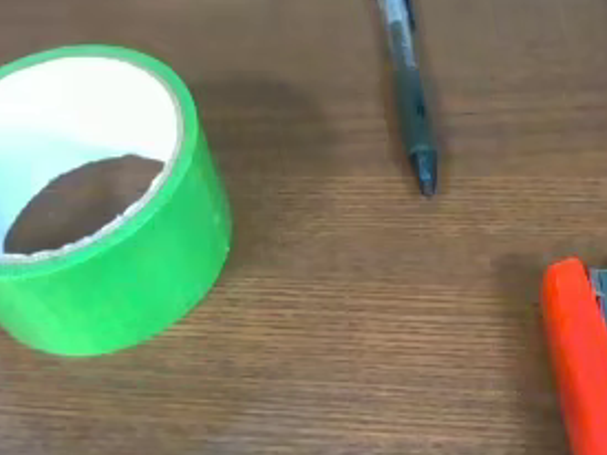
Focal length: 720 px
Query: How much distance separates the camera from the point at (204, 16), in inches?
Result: 12.6 inches
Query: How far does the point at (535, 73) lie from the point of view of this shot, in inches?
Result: 10.9 inches
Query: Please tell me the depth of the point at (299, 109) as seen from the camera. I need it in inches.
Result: 11.1 inches
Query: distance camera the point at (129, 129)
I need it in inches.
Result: 10.3 inches
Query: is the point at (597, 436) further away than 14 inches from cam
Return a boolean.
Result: false
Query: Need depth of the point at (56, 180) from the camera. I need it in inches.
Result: 10.8 inches
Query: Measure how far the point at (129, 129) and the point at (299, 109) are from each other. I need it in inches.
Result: 2.6 inches
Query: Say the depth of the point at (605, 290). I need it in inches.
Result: 8.1 inches
